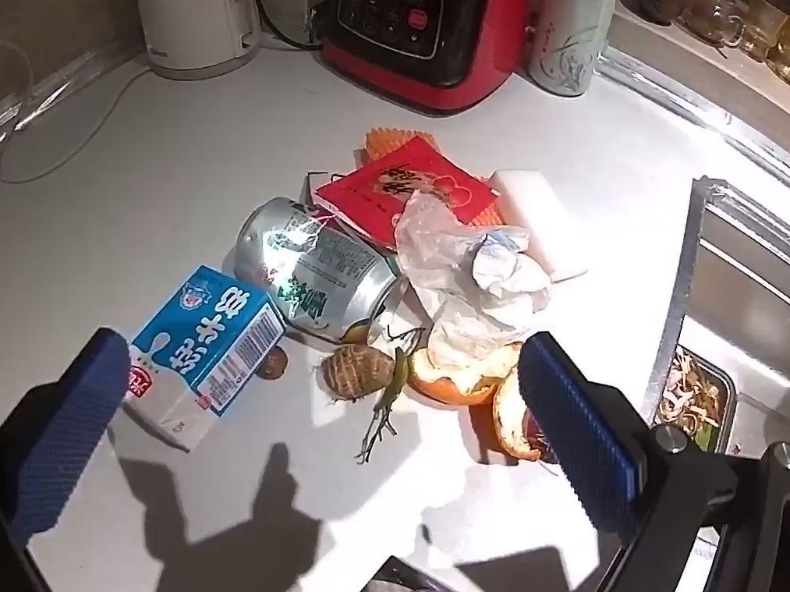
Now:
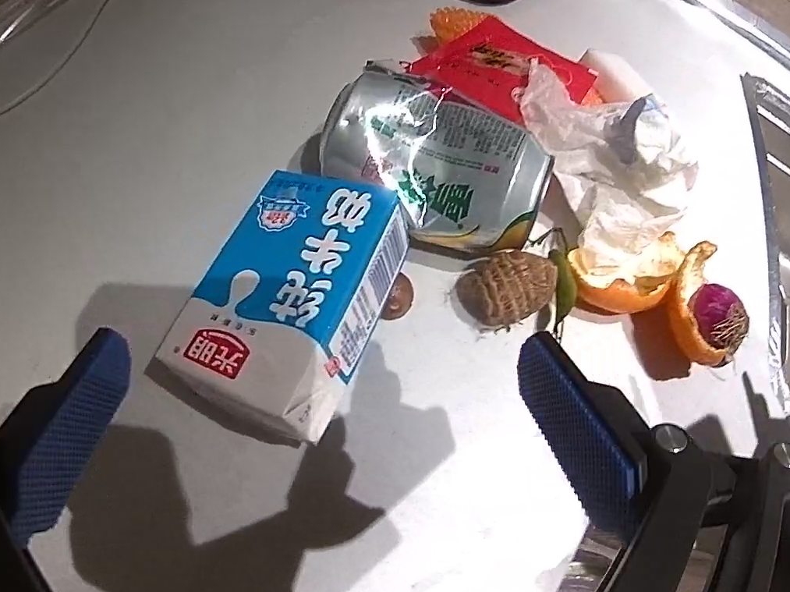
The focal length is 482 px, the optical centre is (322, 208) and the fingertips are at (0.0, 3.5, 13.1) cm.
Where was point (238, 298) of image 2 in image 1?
[155, 349]
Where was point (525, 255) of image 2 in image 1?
[366, 349]
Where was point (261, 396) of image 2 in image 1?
[151, 411]
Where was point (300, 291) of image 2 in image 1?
[188, 351]
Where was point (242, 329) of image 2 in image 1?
[152, 369]
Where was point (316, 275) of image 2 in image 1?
[200, 343]
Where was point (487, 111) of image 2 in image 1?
[357, 237]
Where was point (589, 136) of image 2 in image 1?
[447, 260]
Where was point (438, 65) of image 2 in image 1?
[345, 188]
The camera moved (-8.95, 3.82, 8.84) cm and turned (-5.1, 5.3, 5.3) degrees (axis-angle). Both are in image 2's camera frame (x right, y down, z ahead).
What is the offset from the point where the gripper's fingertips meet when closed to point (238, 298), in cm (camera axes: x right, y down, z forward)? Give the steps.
In image 1: (155, 349)
Lens distortion: too large to triangulate
Depth ≈ 18.6 cm
Right of the camera = (x − centre x) × depth / focal length = (238 − 322) × 18.6 / 482 = -3.2 cm
Down from the camera = (y − centre y) × depth / focal length = (298 − 208) × 18.6 / 482 = 3.5 cm
From the fingertips = (right, down, depth) − fingertips = (-3.2, 3.5, 18.6) − (0.0, 3.5, 13.1) = (-3.2, 0.0, 5.5) cm
Between the fingers? no
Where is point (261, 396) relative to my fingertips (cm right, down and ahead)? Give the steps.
In image 1: (151, 411)
Lens distortion: too large to triangulate
Depth ≈ 15.7 cm
Right of the camera ≈ -2.1 cm
Down from the camera ≈ 6.5 cm
From the fingertips = (right, down, depth) − fingertips = (-2.1, 6.5, 15.7) − (0.0, 3.5, 13.1) = (-2.1, 3.0, 2.6) cm
Between the fingers? no
